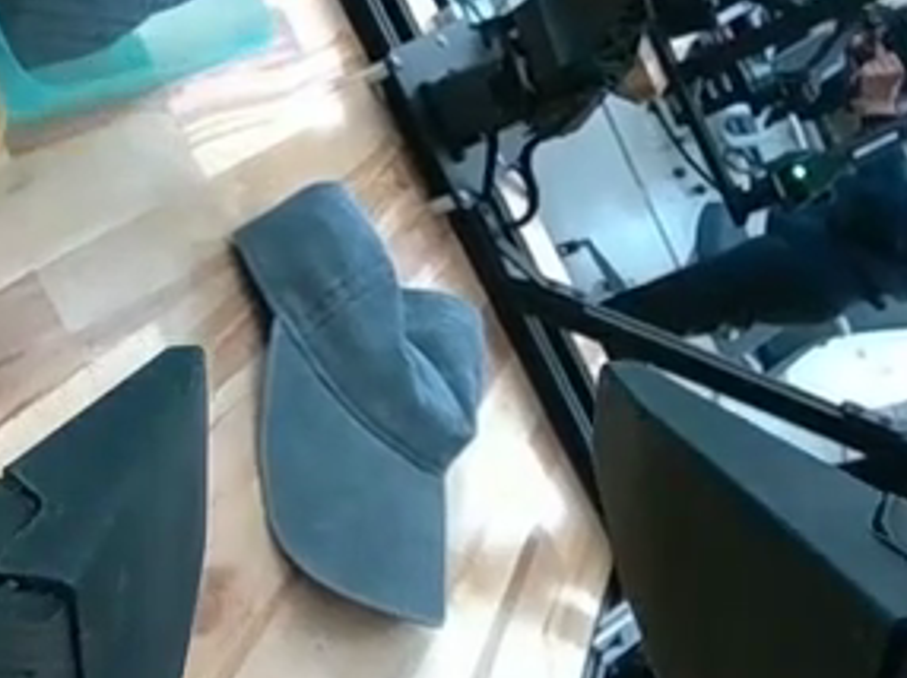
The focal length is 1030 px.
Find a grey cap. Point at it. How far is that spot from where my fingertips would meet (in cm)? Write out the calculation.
Where the fingertips would meet: pixel (445, 414), depth ≈ 11.0 cm
Grey cap: pixel (350, 400), depth ≈ 51.7 cm
Forward = object depth - fingertip depth = 51.7 - 11.0 = 40.7 cm
Right of the fingertips ≈ -1.0 cm
Down from the fingertips ≈ 6.4 cm
Total distance = √(forward² + right² + down²) = √(40.7² + (-1.0)² + 6.4²) = 41.2 cm
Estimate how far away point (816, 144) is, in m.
2.88
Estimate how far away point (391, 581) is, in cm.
50.7
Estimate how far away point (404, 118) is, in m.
0.79
